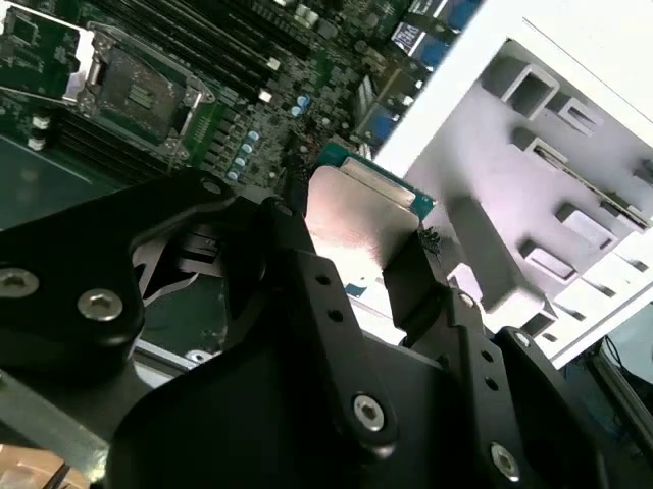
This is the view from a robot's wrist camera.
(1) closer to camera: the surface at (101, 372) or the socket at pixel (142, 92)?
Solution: the surface at (101, 372)
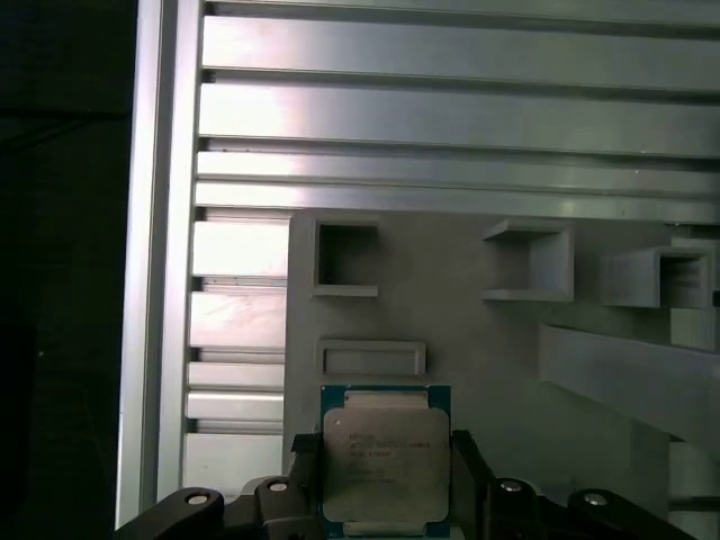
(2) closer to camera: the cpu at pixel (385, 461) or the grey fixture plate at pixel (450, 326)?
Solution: the cpu
